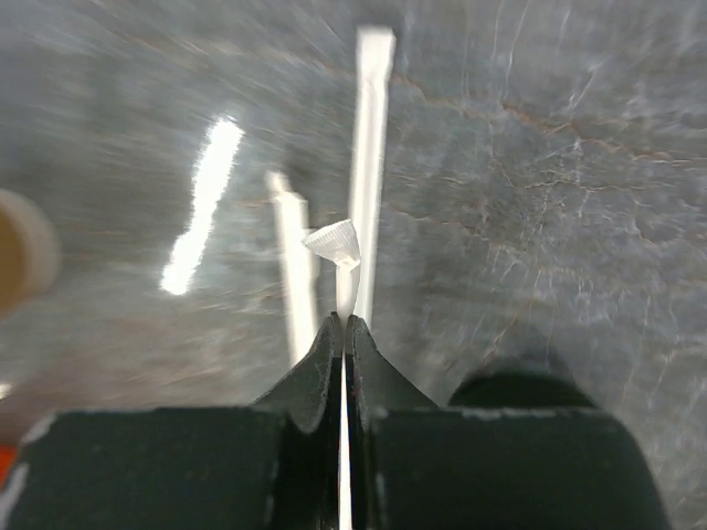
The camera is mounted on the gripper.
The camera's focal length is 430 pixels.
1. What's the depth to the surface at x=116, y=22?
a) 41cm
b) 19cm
b
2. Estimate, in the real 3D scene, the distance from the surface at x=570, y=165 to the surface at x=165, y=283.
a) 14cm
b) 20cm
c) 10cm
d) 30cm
b
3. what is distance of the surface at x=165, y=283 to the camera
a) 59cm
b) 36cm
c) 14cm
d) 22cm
d
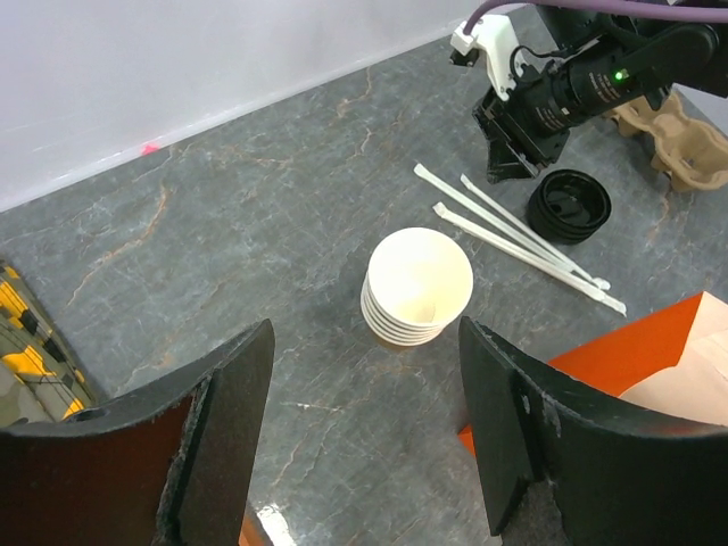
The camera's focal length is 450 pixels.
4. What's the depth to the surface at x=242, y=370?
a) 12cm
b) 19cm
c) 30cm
a
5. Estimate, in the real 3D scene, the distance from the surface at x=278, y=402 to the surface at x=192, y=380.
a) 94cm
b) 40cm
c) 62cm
b
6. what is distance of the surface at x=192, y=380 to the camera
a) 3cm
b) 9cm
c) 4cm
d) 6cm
b
